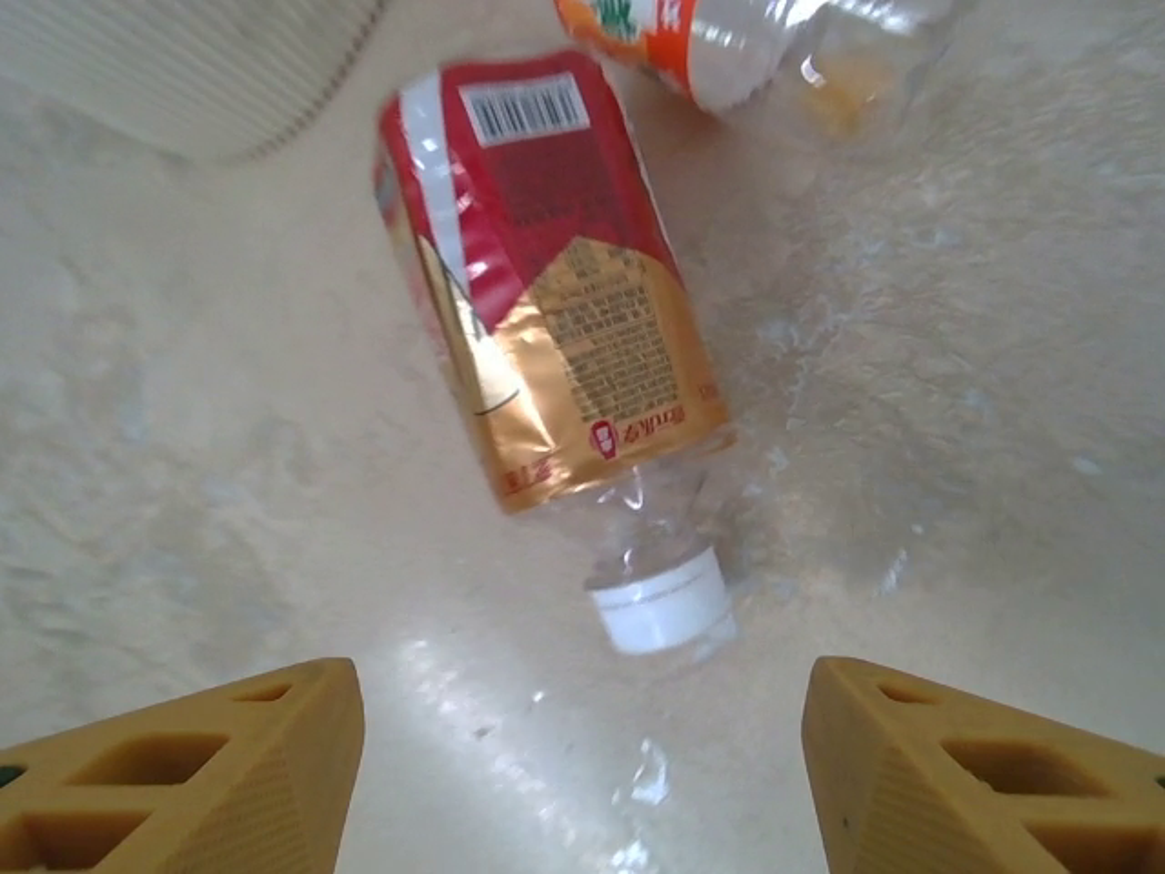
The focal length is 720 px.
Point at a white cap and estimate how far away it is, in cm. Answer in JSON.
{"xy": [652, 614], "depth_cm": 15.6}
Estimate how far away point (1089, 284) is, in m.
0.160
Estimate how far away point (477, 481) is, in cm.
20.8
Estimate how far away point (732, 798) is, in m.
0.172
